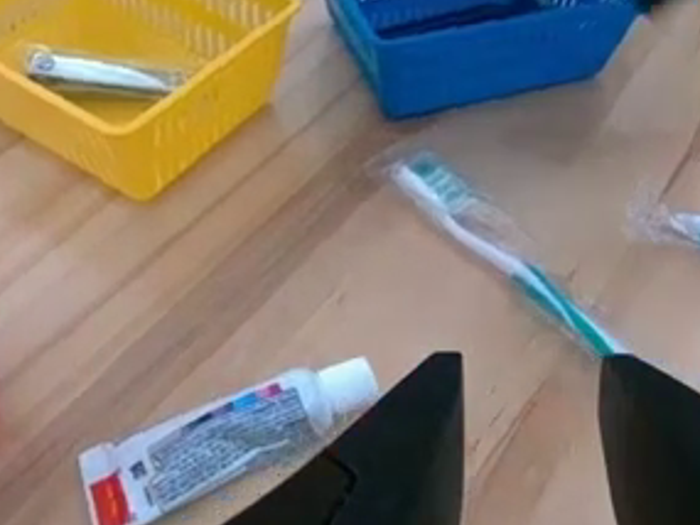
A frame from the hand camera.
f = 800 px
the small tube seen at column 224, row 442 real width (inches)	1.1
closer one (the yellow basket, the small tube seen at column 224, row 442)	small tube
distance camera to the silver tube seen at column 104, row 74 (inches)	14.6
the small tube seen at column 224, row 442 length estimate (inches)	4.0
